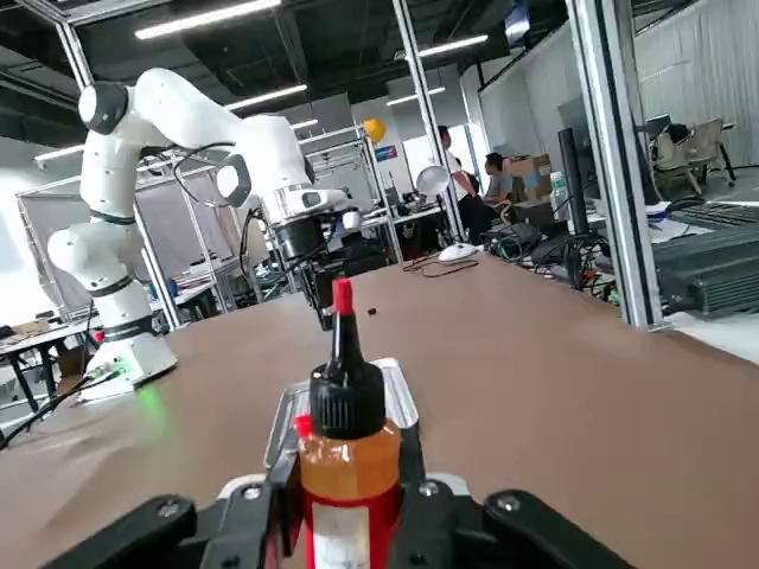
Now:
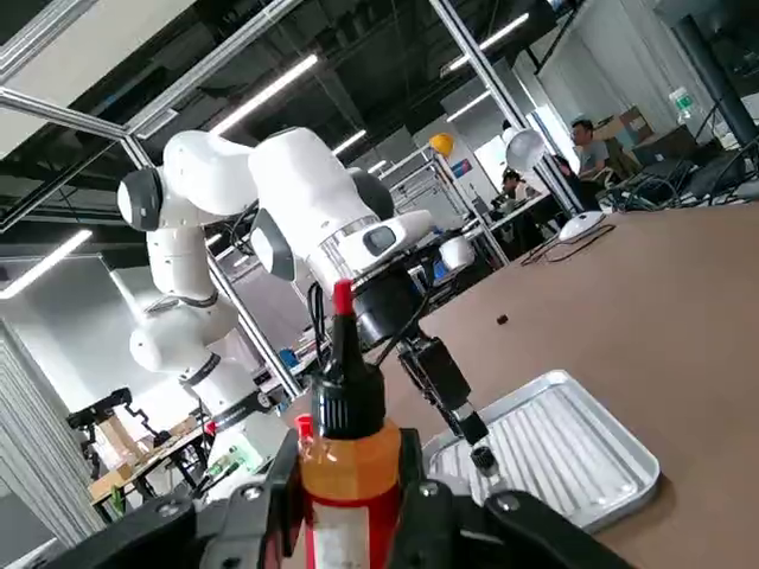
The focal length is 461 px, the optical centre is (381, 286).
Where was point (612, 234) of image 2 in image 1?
[473, 269]
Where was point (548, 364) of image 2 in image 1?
[390, 352]
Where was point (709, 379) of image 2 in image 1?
[467, 384]
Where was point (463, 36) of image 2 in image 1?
[415, 62]
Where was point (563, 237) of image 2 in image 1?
[441, 258]
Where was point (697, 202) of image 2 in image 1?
[531, 266]
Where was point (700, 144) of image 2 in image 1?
[556, 220]
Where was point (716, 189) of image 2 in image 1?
[542, 261]
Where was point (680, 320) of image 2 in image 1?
[474, 346]
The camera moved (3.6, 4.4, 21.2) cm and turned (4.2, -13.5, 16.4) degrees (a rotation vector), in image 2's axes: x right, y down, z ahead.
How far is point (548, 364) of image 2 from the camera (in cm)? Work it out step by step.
Match in image 1: (390, 352)
Lens distortion: small
With the camera's turn undone = (390, 352) rotated by (-4.2, 13.5, -16.4) degrees = (525, 368)
Shift in x = 525 - 548 = -23 px
Pixels from centre = 525 - 381 = 144 px
Depth = (focal length * move right - pixels from centre * move ahead) / shift = (461 * 3.6 - 144 * 21.2) / (-23) = (1659.6 - 3052.8) / (-23) = -1393.2 / (-23) = 60.6 cm
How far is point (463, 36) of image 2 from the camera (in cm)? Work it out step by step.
Match in image 1: (415, 62)
Lens distortion: small
With the camera's turn undone = (415, 62) rotated by (-4.2, 13.5, -16.4) degrees = (462, 80)
Shift in y = 80 - 36 = 44 px
Pixels from centre = 80 - 286 = -206 px
Depth = (focal length * move down - pixels from centre * move ahead) / shift = (461 * 4.4 - (-206) * 21.2) / 44 = (2028.4 - (-4367.2)) / 44 = 6395.6 / 44 = 145.4 cm
